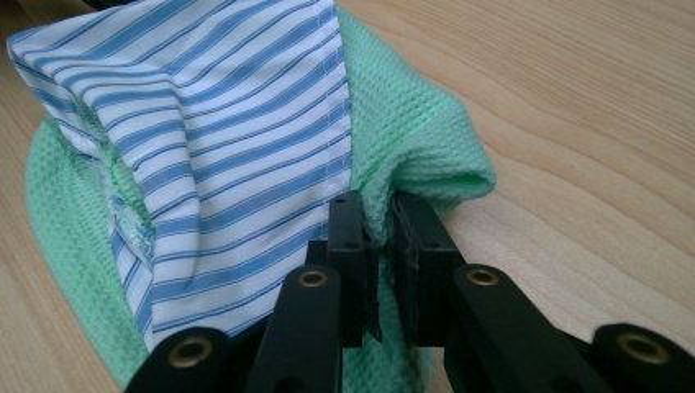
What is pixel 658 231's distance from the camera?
11.2 cm

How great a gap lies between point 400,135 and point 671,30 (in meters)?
0.146

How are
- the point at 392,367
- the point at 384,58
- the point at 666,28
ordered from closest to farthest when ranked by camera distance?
1. the point at 392,367
2. the point at 384,58
3. the point at 666,28

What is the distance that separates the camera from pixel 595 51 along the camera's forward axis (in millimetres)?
147

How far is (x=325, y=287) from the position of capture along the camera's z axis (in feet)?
0.221

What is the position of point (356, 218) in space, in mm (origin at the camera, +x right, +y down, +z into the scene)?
(3, 5, 86)

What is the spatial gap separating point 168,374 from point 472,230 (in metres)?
0.092

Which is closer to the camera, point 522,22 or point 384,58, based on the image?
point 384,58

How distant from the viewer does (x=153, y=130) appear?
9.0 centimetres

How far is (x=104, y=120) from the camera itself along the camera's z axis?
0.089 meters

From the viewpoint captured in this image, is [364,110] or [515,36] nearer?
[364,110]

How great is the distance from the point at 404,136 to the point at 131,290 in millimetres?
77

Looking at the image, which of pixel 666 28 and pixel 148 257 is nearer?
pixel 148 257

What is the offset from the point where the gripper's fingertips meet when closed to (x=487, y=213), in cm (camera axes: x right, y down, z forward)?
(3.8, -0.3, 0.5)

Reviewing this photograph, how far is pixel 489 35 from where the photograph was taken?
15.4 cm

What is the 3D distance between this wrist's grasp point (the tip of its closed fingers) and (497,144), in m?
0.056

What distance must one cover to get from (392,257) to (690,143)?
0.398ft

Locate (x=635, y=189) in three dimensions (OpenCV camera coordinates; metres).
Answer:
(0.097, -0.003, 0.119)

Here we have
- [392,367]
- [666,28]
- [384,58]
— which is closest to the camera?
[392,367]

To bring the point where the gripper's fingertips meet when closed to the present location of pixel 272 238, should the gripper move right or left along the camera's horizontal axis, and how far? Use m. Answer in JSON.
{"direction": "left", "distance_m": 0.028}

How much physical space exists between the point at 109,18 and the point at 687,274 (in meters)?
0.195

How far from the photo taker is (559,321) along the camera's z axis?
0.332 ft

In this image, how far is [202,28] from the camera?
0.404ft

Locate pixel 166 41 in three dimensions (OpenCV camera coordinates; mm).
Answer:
(-62, -54, 121)

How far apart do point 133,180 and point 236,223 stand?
0.028 metres

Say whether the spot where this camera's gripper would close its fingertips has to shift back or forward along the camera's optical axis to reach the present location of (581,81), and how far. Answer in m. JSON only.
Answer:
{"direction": "forward", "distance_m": 0.028}

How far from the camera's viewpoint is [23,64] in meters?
0.100
